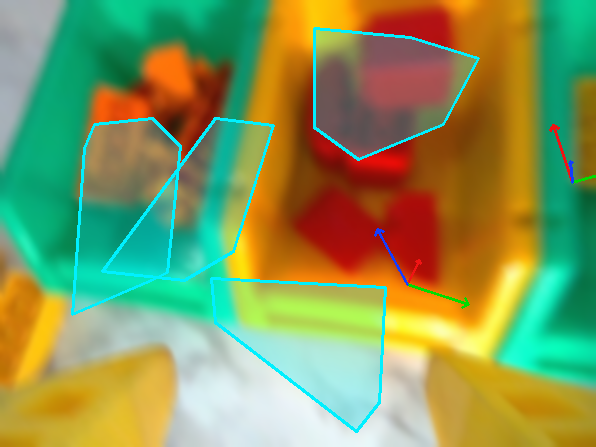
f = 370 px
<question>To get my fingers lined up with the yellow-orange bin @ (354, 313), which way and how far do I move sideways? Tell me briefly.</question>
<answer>Just about 2.5 cm to the right.</answer>
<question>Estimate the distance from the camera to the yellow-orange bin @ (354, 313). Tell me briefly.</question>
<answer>Around 17.0 cm.</answer>
